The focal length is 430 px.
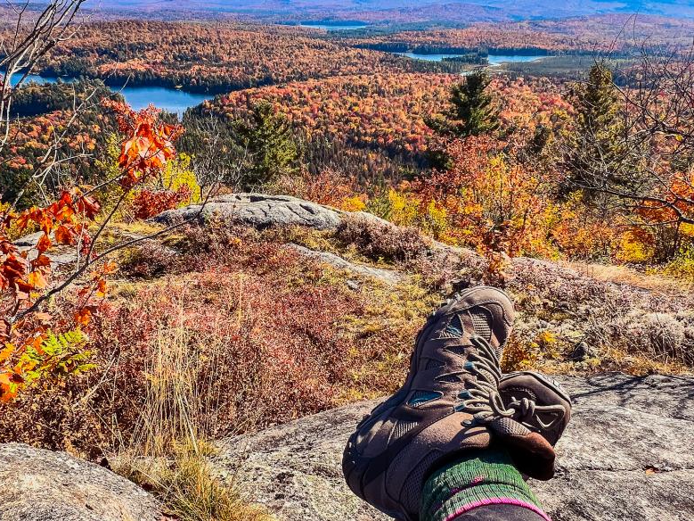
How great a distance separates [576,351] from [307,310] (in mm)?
3346

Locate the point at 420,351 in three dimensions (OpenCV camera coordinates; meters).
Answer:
(0.47, 0.57, 2.75)

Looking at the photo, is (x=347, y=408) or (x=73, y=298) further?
(x=73, y=298)

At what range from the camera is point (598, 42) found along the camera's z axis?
16.6 ft

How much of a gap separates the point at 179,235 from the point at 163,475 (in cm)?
736

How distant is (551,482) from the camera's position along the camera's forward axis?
2.47m

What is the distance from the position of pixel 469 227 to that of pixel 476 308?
12938mm

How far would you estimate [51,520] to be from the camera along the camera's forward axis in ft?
4.90

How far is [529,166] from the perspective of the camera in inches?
636

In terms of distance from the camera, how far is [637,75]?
13.3 feet

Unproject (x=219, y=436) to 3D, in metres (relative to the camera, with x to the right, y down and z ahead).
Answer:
(-0.97, 1.33, 3.23)

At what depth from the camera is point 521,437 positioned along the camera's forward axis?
1.92 metres

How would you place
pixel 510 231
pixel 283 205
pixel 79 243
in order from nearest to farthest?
pixel 79 243 < pixel 283 205 < pixel 510 231

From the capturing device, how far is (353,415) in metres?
3.44

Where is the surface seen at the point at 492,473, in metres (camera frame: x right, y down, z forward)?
(0.60, 0.89, 1.82)

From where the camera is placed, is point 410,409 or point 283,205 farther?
point 283,205

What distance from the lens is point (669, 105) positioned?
400 centimetres

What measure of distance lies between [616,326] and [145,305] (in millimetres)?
5656

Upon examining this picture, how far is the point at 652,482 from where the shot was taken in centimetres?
241

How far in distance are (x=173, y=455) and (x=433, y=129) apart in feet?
99.6

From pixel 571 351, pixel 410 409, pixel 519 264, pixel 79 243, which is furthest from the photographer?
pixel 519 264

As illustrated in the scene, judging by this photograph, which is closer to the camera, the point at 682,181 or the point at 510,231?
the point at 682,181

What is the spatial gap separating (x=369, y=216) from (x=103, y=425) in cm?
781
